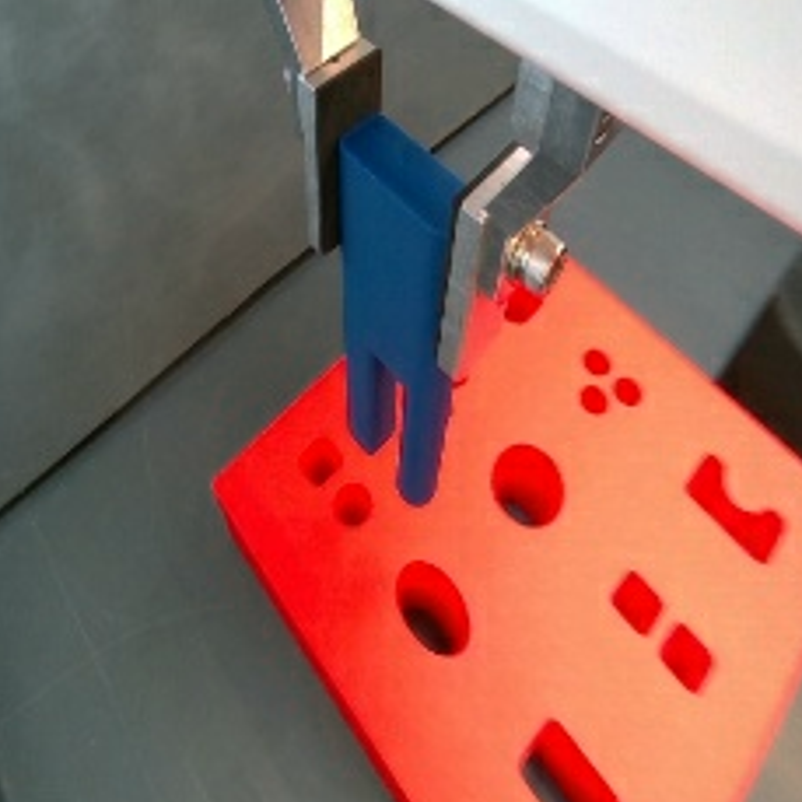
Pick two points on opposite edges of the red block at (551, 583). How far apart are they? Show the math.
Actual size ≈ 23.8 cm
Edges: (348, 713), (774, 443)
Size in the image = √((774 − 348)² + (713 − 443)²) = 504 px
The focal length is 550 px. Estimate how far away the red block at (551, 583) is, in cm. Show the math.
Depth = focal length × actual size ÷ size in the image = 550 × 23.8 ÷ 504 = 26.0 cm
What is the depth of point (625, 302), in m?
0.388
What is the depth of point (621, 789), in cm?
21.4
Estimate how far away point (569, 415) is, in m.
0.289
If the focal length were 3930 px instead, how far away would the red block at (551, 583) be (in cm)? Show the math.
Depth = focal length × actual size ÷ size in the image = 3930 × 23.8 ÷ 504 = 185.6 cm
